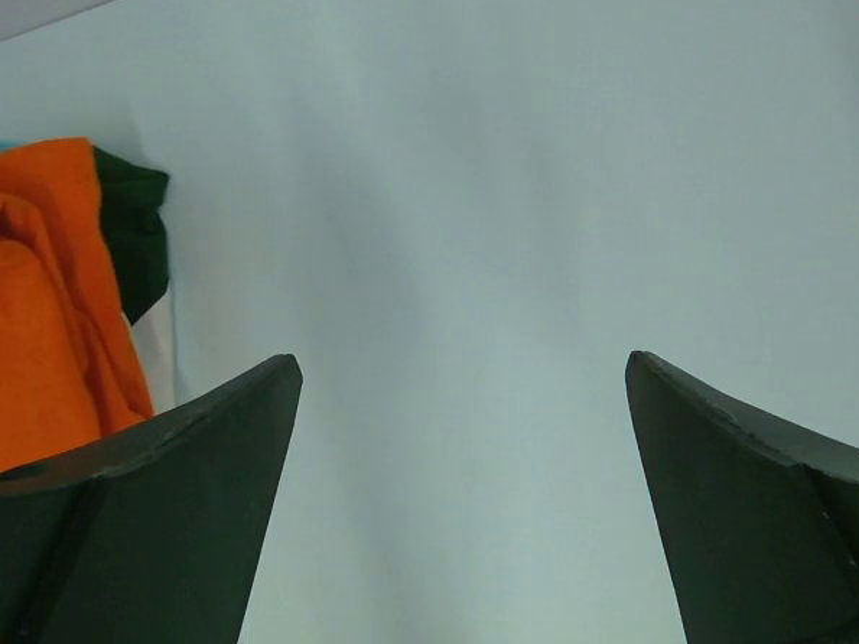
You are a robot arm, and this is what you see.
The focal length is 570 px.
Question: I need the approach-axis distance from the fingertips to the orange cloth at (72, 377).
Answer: 6.4 centimeters from the fingertips.

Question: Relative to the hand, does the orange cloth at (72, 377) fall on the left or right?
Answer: That's left.

